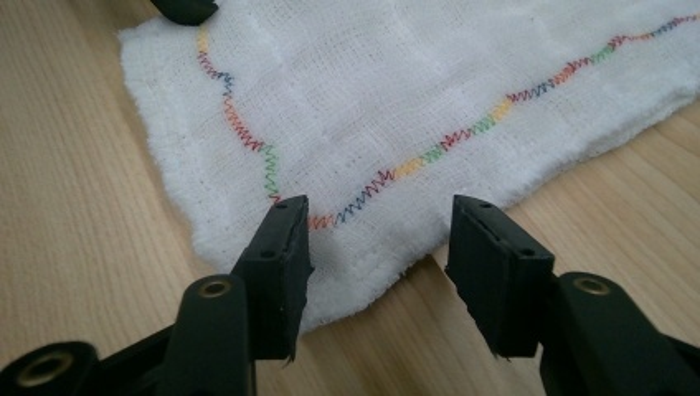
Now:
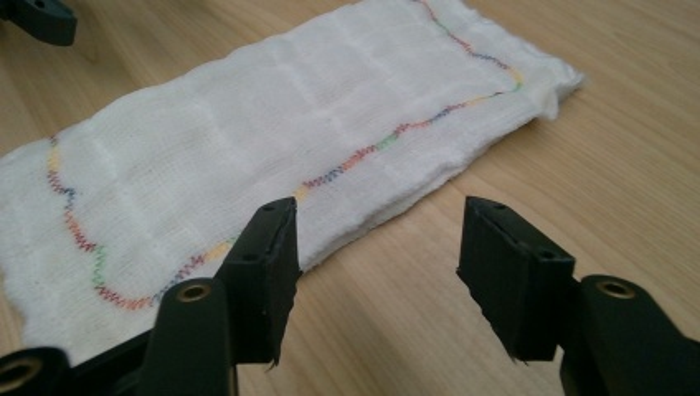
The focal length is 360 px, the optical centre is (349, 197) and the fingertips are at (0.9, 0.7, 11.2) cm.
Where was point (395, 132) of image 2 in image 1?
[610, 45]
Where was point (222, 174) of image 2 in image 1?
[407, 72]
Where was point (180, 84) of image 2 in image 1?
out of view
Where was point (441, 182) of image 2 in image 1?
[668, 112]
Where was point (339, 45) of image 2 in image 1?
out of view
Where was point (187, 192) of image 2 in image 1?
[367, 90]
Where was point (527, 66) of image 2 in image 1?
out of view
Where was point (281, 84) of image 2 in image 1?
out of view
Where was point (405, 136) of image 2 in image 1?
[623, 50]
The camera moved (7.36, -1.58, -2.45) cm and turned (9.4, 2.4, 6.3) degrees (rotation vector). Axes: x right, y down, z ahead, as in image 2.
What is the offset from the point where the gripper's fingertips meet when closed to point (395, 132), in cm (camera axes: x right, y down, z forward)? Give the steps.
Same point in image 1: (610, 45)
Lens distortion: small
Without the rotation = (610, 45) rotated by (-9.4, -2.4, -6.3) degrees = (560, 90)
Shift in x = 560 - 395 = 165 px
Pixels from centre = 560 - 349 = 211 px
Depth = (focal length · move right - pixels from centre · move ahead) / shift = (360 · 7.36 - 211 · (-2.45)) / 165 = (2649.6 - (-516.95)) / 165 = 3166.55 / 165 = 19.2 cm
Right of the camera = (x - centre x) · depth / focal length = (395 - 349) · 19.2 / 360 = 2.5 cm
Down from the camera = (y - centre y) · depth / focal length = (132 - 197) · 19.2 / 360 = -3.5 cm
Offset = (right, down, depth) - fingertips = (2.5, -3.5, 19.2) - (0.9, 0.7, 11.2) = (1.6, -4.2, 8.0) cm
Between the fingers? no
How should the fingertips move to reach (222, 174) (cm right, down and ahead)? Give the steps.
Same point in image 1: (407, 72)
Lens distortion: small
Without the rotation = (407, 72) rotated by (-9.4, -2.4, -6.3) degrees = (379, 131)
Shift in x = 379 - 222 = 157 px
Pixels from centre = 379 - 349 = 30 px
Depth = (focal length · move right - pixels from centre · move ahead) / shift = (360 · 7.36 - 30 · (-2.45)) / 157 = (2649.6 - (-73.5)) / 157 = 2723.1 / 157 = 17.3 cm
Right of the camera = (x - centre x) · depth / focal length = (222 - 349) · 17.3 / 360 = -6.1 cm
Down from the camera = (y - centre y) · depth / focal length = (174 - 197) · 17.3 / 360 = -1.1 cm
Offset = (right, down, depth) - fingertips = (-6.1, -1.1, 17.3) - (0.9, 0.7, 11.2) = (-7.0, -1.8, 6.1) cm
Between the fingers? no
